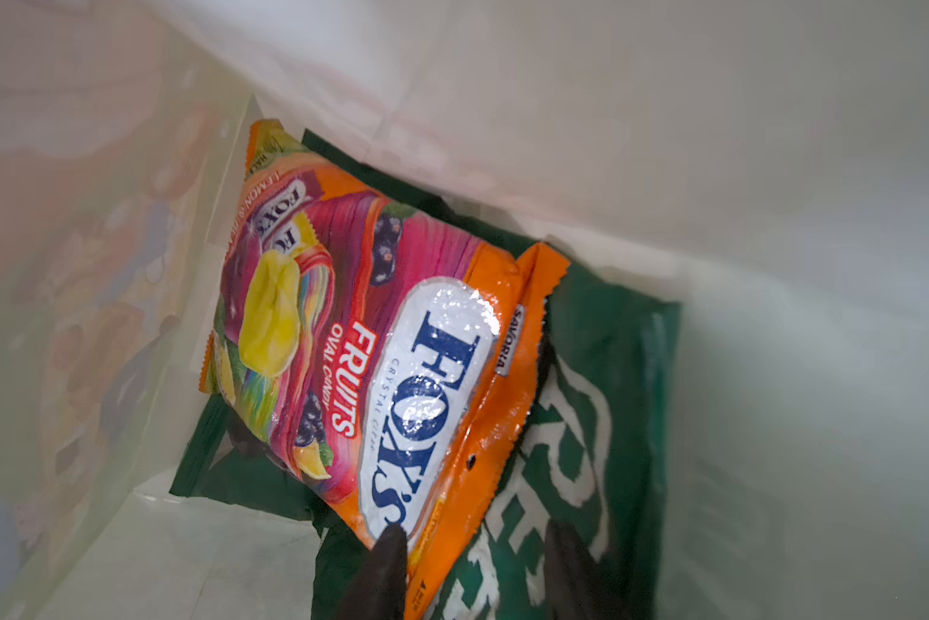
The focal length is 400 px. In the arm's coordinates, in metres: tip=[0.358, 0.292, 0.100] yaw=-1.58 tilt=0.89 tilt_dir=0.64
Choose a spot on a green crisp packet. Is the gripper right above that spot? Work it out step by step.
Green crisp packet: pixel (586, 462)
Going straight down, the gripper lands at: (536, 512)
Error right in the image ≈ 0.019 m
Error up in the image ≈ 0.015 m
Image right, in the arm's axes = (cos(yaw), sin(yaw)) = (cos(-1.58), sin(-1.58)) = (-0.009, -1.000)
Image up, in the arm's axes = (-sin(yaw), cos(yaw)) = (1.000, -0.009)
Move = error right * image right + error up * image up = 0.019 * (-0.009, -1.000) + 0.015 * (1.000, -0.009) = (0.015, -0.019) m
Goal = tip + move = (0.358, 0.292) + (0.015, -0.019) = (0.373, 0.273) m
Length of the move = sqrt(0.015^2 + (-0.019)^2) = 0.024 m
Lined up (within 0.02 m)? 0.024 >= 0.02, so no
